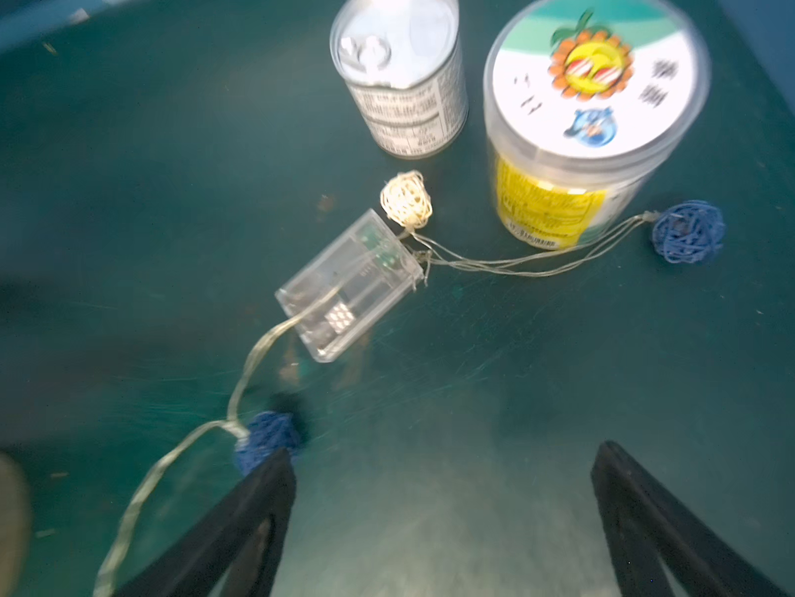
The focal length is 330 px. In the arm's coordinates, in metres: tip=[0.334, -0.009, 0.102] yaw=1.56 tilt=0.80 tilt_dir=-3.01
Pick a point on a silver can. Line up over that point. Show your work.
Silver can: at (394, 42)
Where the gripper would land: (469, 442)
Error right in the picture ≈ -0.034 m
Error up in the picture ≈ 0.200 m
Picture right, in the arm's axes = (cos(yaw), sin(yaw)) = (cos(1.56), sin(1.56)) = (0.011, 1.000)
Picture up, in the arm's axes = (-sin(yaw), cos(yaw)) = (-1.000, 0.011)
Move = error right * picture right + error up * picture up = -0.034 * (0.011, 1.000) + 0.200 * (-1.000, 0.011) = (-0.200, -0.032) m
Goal = tip + move = (0.334, -0.009) + (-0.200, -0.032) = (0.134, -0.041) m
Distance to move = sqrt((-0.200)^2 + (-0.032)^2) = 0.203 m
Lined up before moving (within 0.02 m)? 0.203 >= 0.02, so no
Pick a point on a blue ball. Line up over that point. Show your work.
Blue ball: at (689, 231)
Where the gripper would land: (469, 442)
Error right in the picture ≈ 0.122 m
Error up in the picture ≈ 0.102 m
Picture right, in the arm's axes = (cos(yaw), sin(yaw)) = (cos(1.56), sin(1.56)) = (0.011, 1.000)
Picture up, in the arm's axes = (-sin(yaw), cos(yaw)) = (-1.000, 0.011)
Move = error right * picture right + error up * picture up = 0.122 * (0.011, 1.000) + 0.102 * (-1.000, 0.011) = (-0.101, 0.123) m
Goal = tip + move = (0.334, -0.009) + (-0.101, 0.123) = (0.233, 0.114) m
Distance to move = sqrt((-0.101)^2 + 0.123^2) = 0.159 m
Lined up before moving (within 0.02 m)? 0.159 >= 0.02, so no
